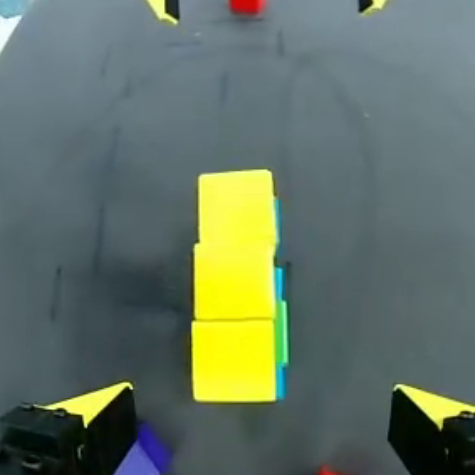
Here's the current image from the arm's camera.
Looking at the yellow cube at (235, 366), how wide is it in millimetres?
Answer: 31
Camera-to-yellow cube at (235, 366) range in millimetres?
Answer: 127
